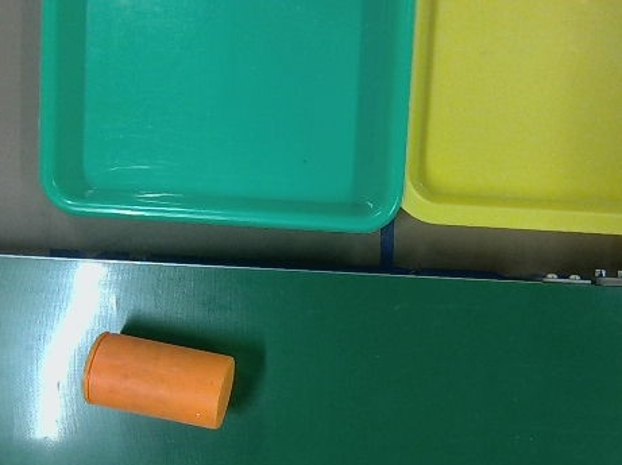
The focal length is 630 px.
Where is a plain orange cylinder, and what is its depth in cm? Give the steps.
Position in the image: (136, 376)
Opposite edges: (87, 365), (229, 394)
Apparent span = √((229 - 87)² + (394 - 365)²) = 145 px
Physical span ≈ 8.7 cm
Depth = focal length × physical span / apparent span = 630 × 8.7 / 145 = 37.8 cm
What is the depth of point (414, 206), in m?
0.43
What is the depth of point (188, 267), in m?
0.40
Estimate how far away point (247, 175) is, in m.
0.45
